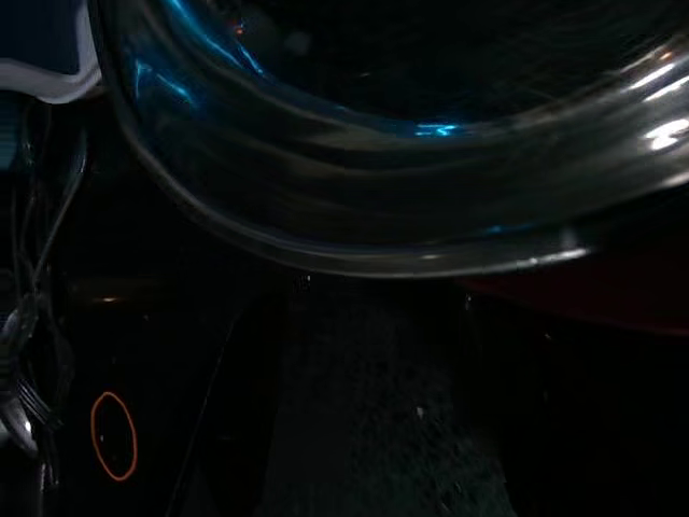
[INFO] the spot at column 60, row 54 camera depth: 9 in
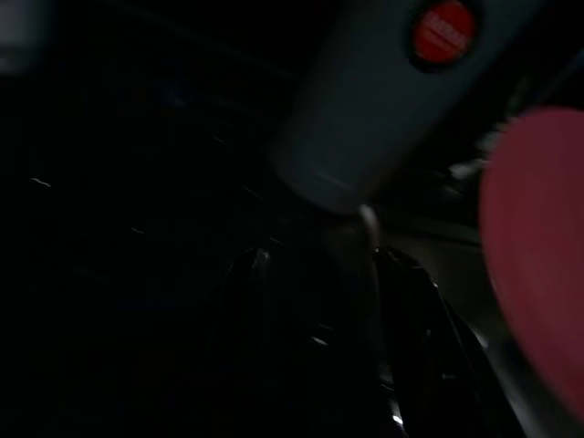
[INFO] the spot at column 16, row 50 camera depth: 10 in
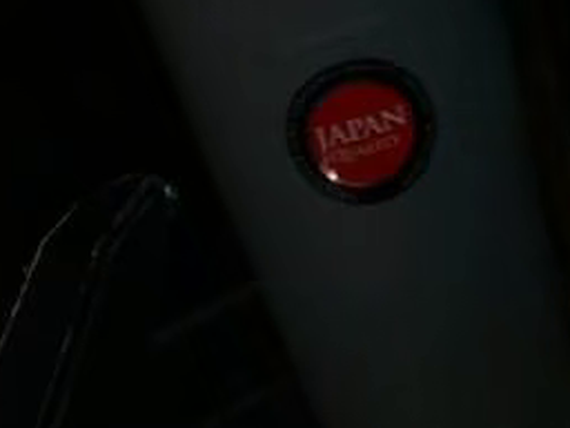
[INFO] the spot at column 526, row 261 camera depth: 13 in
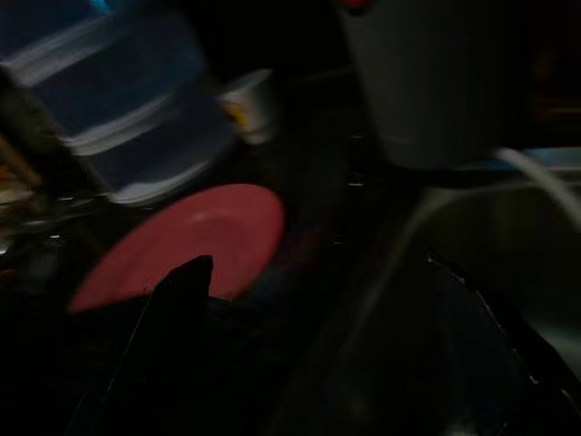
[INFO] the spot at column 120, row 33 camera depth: 17 in
